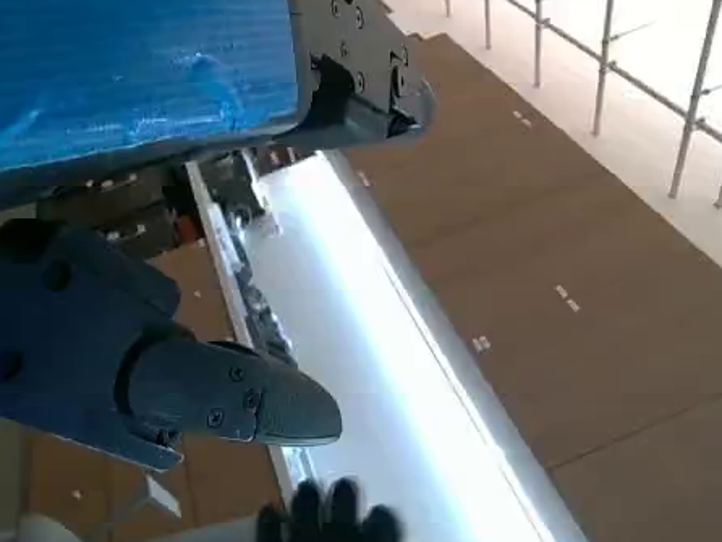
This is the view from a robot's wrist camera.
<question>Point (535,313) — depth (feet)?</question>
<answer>7.1 ft</answer>
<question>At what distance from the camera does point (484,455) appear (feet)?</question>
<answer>6.7 ft</answer>
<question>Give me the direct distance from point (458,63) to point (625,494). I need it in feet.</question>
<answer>7.1 ft</answer>
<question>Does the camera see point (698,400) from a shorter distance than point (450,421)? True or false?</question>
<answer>True</answer>
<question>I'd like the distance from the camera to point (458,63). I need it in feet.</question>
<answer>10.4 ft</answer>
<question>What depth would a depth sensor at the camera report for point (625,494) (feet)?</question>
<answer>5.7 ft</answer>
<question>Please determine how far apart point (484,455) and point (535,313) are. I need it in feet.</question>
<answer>1.6 ft</answer>
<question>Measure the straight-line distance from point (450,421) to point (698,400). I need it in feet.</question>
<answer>2.5 ft</answer>
